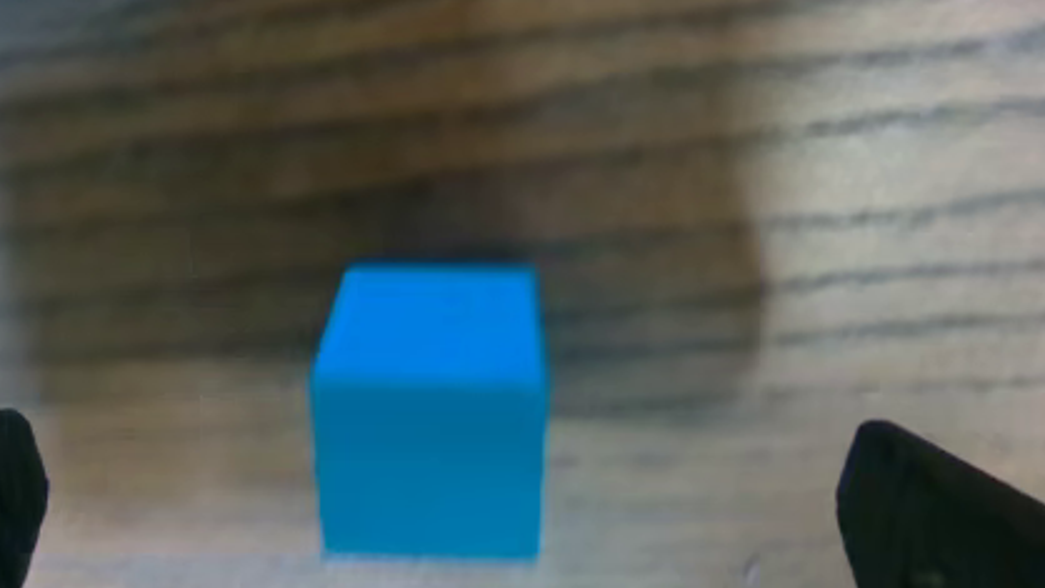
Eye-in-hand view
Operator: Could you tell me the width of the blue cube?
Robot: 2.6 centimeters
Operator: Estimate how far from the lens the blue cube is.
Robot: 8.9 centimeters
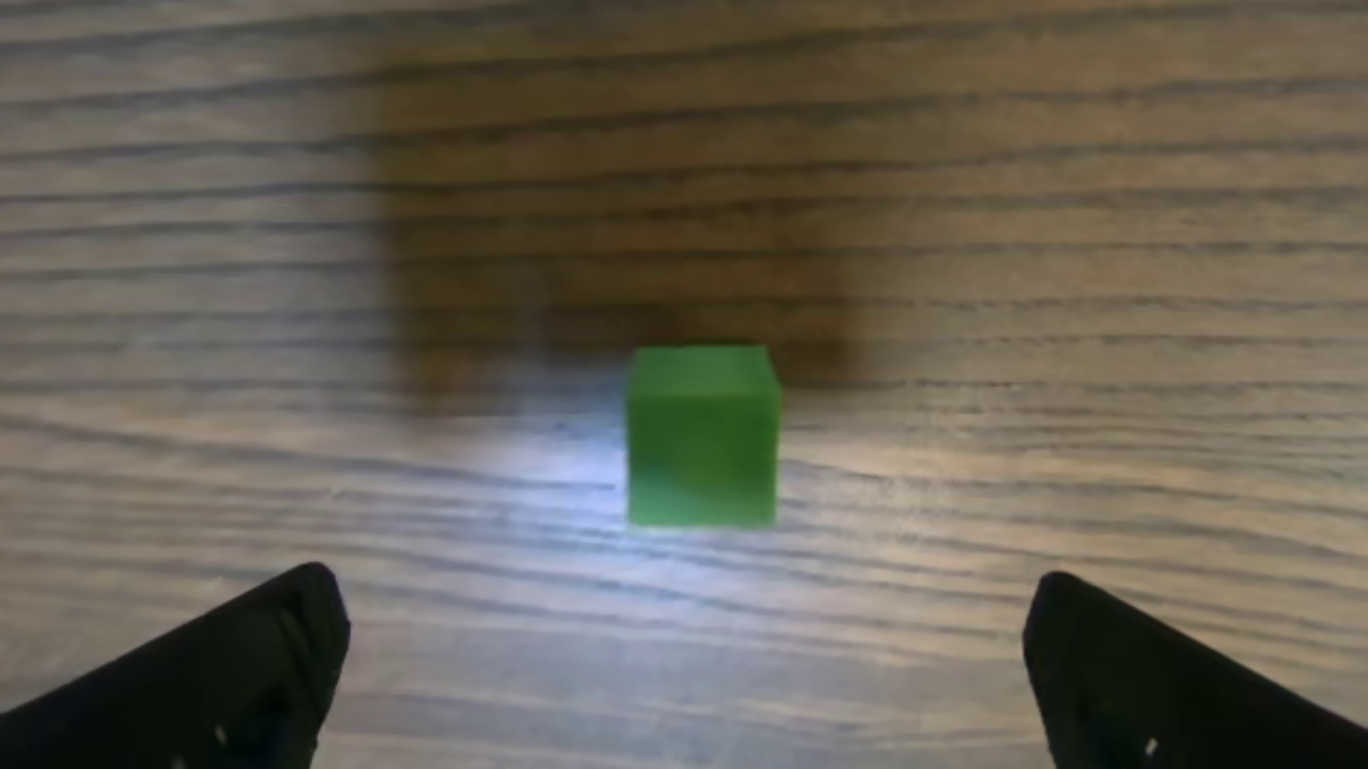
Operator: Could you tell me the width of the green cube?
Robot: 2.6 centimeters
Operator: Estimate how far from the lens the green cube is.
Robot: 11.9 centimeters
